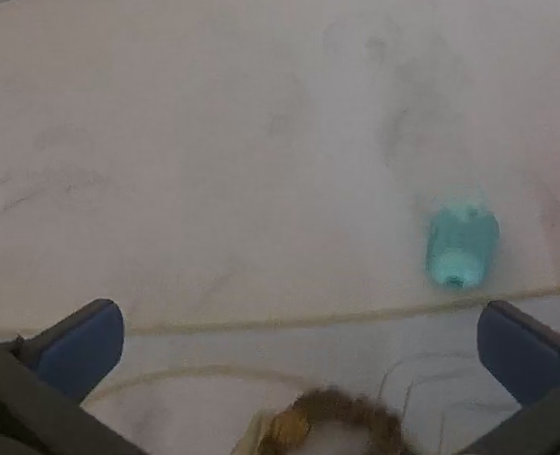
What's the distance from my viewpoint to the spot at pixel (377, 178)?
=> 28 centimetres
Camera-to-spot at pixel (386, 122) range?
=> 29 centimetres
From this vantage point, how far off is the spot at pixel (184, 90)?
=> 34 centimetres
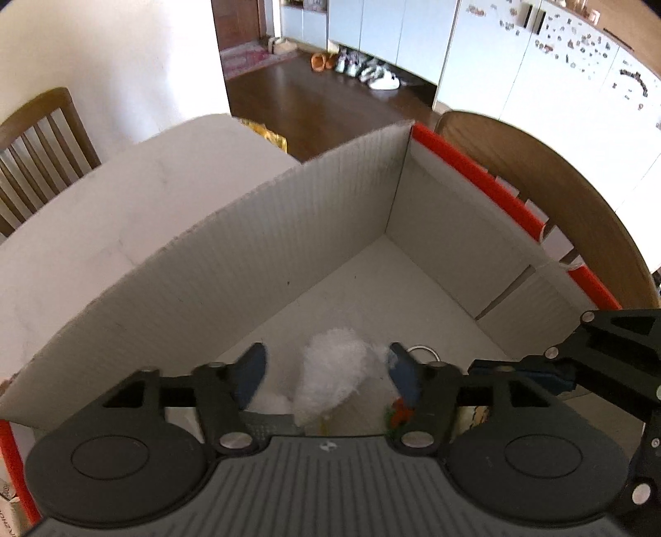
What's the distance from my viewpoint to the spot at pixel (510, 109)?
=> 124 centimetres
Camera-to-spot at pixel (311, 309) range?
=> 22 centimetres
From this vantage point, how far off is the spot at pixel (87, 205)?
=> 26 centimetres
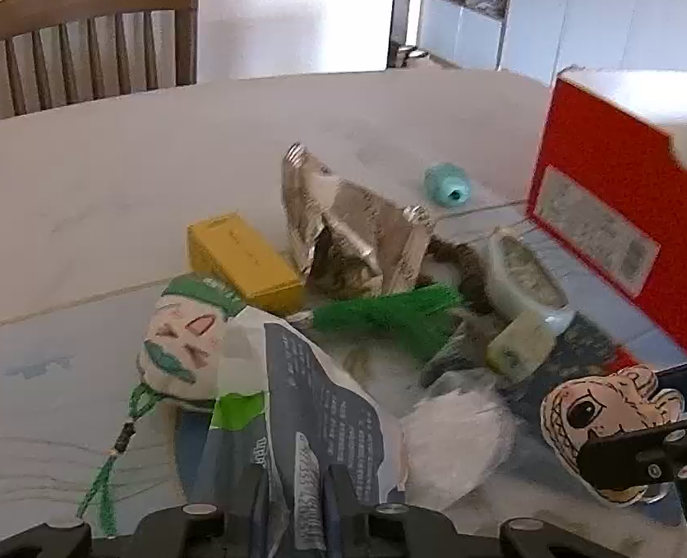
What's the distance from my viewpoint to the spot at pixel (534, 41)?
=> 245 centimetres
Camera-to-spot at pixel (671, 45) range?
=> 187 centimetres
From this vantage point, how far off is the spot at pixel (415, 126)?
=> 54 centimetres
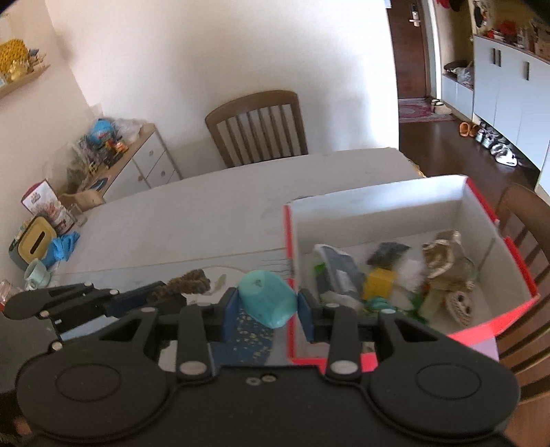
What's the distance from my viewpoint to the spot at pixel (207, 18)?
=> 81 centimetres
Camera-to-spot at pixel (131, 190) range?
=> 98 centimetres
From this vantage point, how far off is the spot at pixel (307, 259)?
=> 40 centimetres
